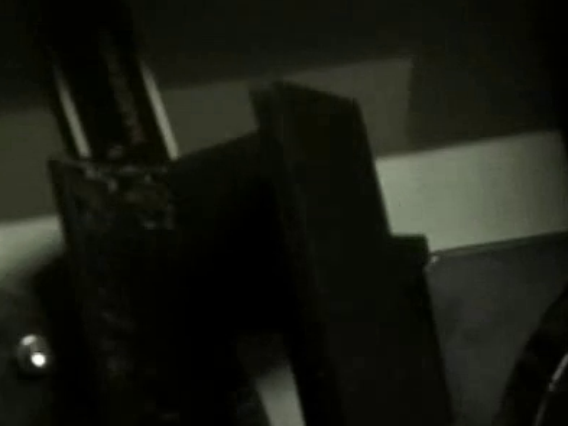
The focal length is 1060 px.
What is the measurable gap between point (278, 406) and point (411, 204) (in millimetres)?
44

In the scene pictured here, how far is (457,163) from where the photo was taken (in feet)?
0.639

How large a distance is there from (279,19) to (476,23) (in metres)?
0.038

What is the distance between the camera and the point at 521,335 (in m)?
0.186

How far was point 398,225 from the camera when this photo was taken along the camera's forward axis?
7.41 inches

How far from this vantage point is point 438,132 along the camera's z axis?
0.195 metres

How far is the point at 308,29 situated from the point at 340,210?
0.060 meters

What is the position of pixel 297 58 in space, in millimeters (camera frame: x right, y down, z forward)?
(2, -26, 188)

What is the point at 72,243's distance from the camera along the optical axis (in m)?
0.144

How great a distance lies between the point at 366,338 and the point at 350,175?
23 mm

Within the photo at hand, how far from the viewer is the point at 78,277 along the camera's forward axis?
14.3 cm

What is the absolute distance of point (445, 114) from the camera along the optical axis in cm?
19.6

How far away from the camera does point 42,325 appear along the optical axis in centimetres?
15.4

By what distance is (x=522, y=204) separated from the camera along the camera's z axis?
198 mm

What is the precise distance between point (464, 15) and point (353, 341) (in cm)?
8.9

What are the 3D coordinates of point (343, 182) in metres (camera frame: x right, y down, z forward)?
(0.007, -0.004, 0.142)

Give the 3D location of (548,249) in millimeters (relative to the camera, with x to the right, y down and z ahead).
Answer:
(45, 7, 194)
